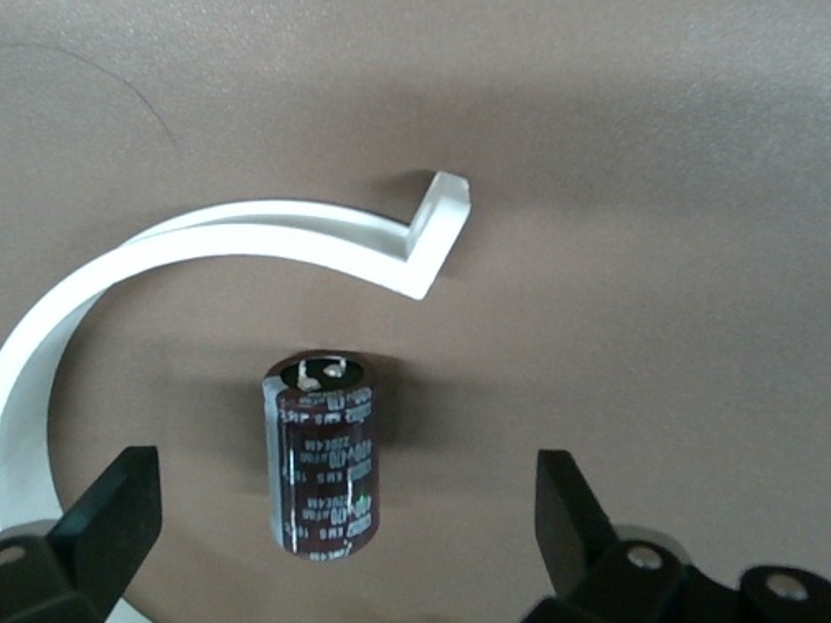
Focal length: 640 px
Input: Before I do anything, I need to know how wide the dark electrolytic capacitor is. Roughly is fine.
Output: 3 cm
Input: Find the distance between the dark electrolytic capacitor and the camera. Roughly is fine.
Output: 16 cm
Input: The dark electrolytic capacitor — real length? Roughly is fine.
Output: 5 cm
